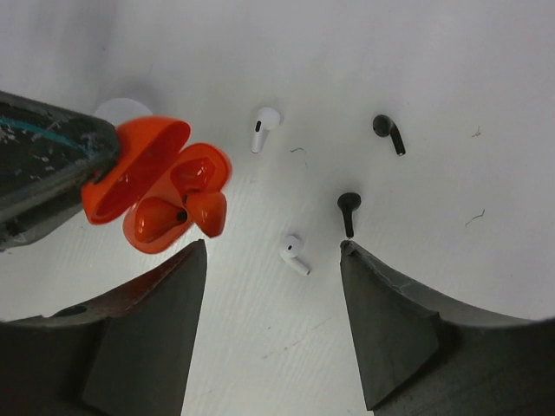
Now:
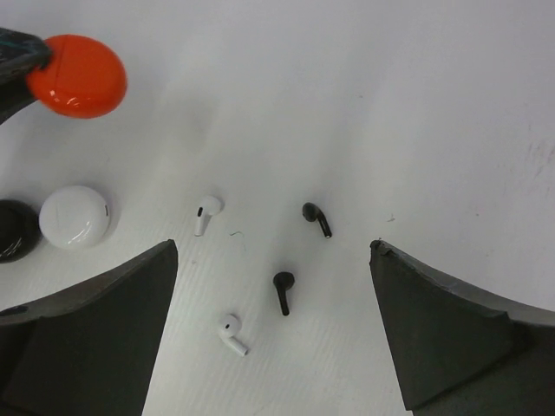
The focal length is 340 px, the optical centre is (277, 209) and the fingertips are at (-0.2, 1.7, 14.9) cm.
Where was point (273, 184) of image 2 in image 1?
[340, 92]
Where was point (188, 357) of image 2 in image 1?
[250, 275]
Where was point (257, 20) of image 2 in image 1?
out of view
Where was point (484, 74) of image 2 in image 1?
out of view
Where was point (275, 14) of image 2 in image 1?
out of view
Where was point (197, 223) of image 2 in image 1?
[254, 138]
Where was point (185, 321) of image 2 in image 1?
[246, 241]
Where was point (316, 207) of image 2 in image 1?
[390, 120]
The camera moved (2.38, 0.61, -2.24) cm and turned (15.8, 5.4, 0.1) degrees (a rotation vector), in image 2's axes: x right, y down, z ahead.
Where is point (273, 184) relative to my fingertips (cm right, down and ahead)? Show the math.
Match in image 1: (340, 92)
Lens distortion: small
With the camera's turn undone = (340, 92) rotated by (-15.8, -5.4, -0.1) degrees = (305, 191)
Parallax in x = 305 − 273 = 32 px
Pixels from centre = 305 − 277 = 28 px
Depth = (focal length × move right − pixels from centre × move ahead) ÷ parallax = (340 × 2.38 − 28 × (-2.24)) ÷ 32 = (809.2 − (-62.72)) ÷ 32 = 871.92 ÷ 32 = 27.2 cm
Right of the camera = (x − centre x) × depth ÷ focal length = (273 − 277) × 27.2 ÷ 340 = -0.3 cm
Down from the camera = (y − centre y) × depth ÷ focal length = (184 − 209) × 27.2 ÷ 340 = -2.0 cm
From the fingertips = (right, down, depth) − fingertips = (-0.3, -2.0, 27.2) − (-0.2, 1.7, 14.9) = (-0.1, -3.7, 12.3) cm
Between the fingers? no
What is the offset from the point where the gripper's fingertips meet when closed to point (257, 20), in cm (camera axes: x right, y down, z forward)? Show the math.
Match in image 1: out of view, so can't triangulate
Depth ≈ 29.8 cm
Right of the camera = (x − centre x) × depth ÷ focal length = (257 − 277) × 29.8 ÷ 340 = -1.8 cm
Down from the camera = (y − centre y) × depth ÷ focal length = (20 − 209) × 29.8 ÷ 340 = -16.6 cm
From the fingertips = (right, down, depth) − fingertips = (-1.8, -16.6, 29.8) − (-0.2, 1.7, 14.9) = (-1.6, -18.3, 14.9) cm
Between the fingers? no
